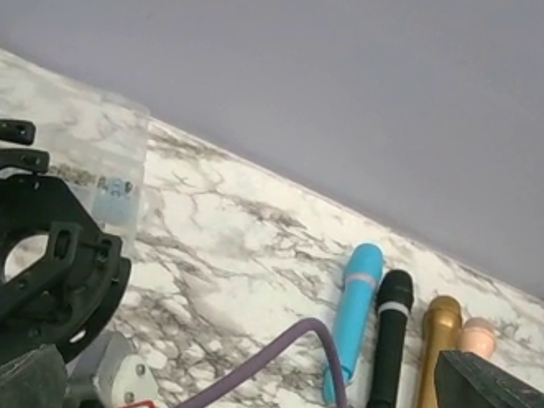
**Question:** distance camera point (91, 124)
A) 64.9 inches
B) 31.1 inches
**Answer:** B

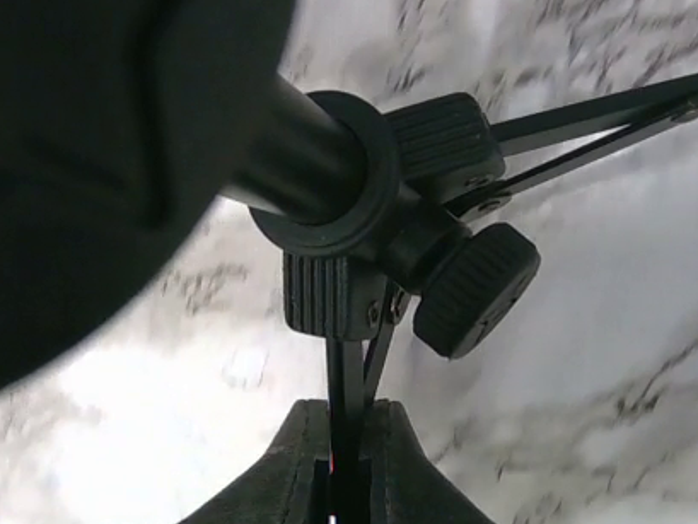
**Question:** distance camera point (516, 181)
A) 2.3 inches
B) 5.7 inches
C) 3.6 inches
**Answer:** B

